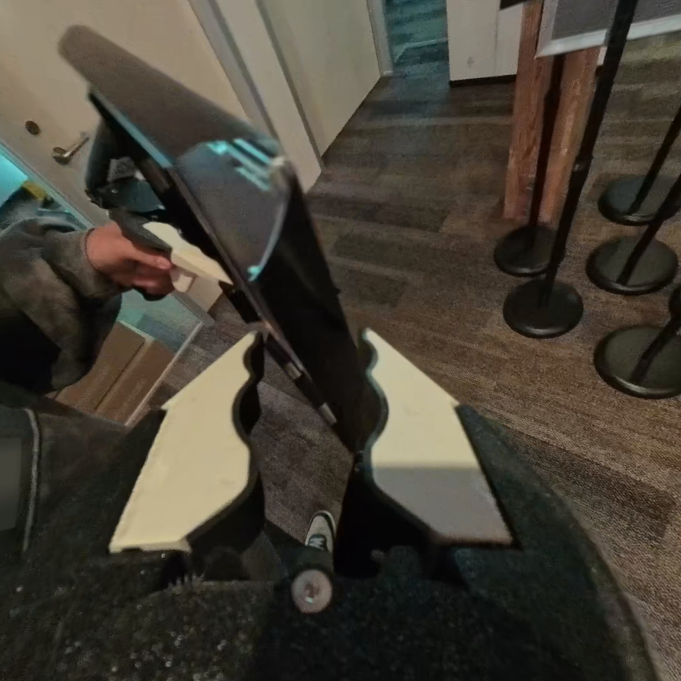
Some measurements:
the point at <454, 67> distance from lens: 2197 millimetres.
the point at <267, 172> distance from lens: 115 millimetres.
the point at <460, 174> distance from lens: 1875 millimetres.
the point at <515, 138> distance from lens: 1352 millimetres.
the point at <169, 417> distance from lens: 85 millimetres.
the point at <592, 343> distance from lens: 1238 millimetres.
